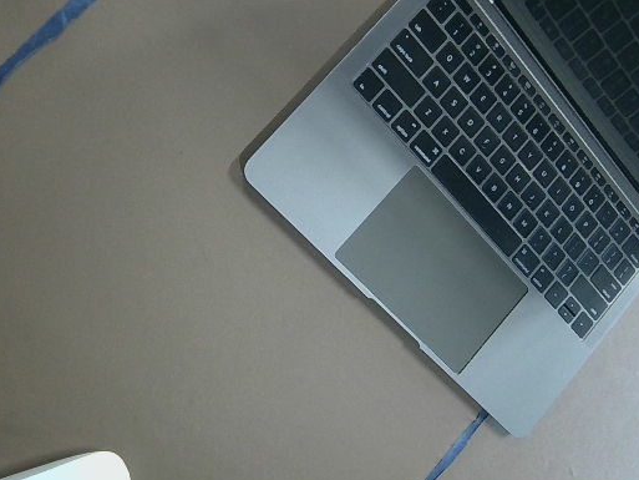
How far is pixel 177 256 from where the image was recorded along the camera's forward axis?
1.189ft

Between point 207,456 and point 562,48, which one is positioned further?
point 562,48

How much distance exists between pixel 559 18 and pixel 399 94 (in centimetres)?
13.7

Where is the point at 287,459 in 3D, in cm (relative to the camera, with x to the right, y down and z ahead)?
(-2.2, 15.1, 40.5)

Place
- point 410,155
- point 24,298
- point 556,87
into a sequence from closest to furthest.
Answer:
1. point 24,298
2. point 410,155
3. point 556,87

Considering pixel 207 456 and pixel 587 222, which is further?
pixel 587 222

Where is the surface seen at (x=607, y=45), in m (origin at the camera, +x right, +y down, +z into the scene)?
(0.213, -0.144, 0.427)

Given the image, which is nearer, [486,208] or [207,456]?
[207,456]

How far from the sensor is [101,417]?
36.2cm

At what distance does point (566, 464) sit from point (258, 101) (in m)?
0.38

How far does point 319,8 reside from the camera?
0.37 meters

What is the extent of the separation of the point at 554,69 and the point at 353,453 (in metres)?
0.32

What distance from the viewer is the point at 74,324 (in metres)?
0.35

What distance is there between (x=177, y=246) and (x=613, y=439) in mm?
400

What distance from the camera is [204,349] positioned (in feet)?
1.24

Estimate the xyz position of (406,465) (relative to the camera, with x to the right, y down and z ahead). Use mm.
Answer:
(65, 167, 436)

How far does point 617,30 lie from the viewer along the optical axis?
1.389 ft

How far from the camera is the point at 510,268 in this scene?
0.44 m

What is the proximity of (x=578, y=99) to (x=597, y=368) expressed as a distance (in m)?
0.22

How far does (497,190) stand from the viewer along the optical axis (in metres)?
0.43

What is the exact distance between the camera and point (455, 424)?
44.5cm

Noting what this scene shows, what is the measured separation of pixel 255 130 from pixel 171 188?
65mm

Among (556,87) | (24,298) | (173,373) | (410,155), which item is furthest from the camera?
(556,87)
